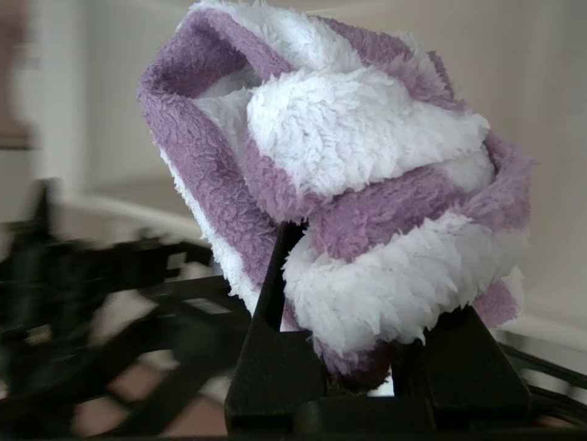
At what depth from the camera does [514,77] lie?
12.76 inches

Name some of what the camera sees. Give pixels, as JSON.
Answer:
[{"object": "towel", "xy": [353, 184]}]

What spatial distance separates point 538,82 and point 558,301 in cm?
18.7

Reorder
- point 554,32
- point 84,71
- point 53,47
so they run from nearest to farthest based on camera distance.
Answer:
1. point 554,32
2. point 84,71
3. point 53,47

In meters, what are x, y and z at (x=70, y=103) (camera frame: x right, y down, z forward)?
(-0.391, -0.206, 0.714)

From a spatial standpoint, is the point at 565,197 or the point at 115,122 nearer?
the point at 565,197

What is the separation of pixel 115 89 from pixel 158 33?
4.21 inches

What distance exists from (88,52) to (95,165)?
0.536ft

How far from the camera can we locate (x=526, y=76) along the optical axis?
31.9 centimetres

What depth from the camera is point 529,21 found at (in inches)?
12.32

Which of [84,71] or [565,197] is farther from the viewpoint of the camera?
[84,71]

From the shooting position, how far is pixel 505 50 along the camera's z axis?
32.5 centimetres

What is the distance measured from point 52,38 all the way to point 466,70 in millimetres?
737

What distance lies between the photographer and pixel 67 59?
28.10 inches

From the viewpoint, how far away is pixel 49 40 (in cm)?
74.3

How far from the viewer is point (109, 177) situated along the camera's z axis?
63.7 centimetres

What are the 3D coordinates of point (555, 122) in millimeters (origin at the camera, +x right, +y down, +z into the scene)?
(217, -82, 311)

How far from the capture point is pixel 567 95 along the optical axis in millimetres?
303
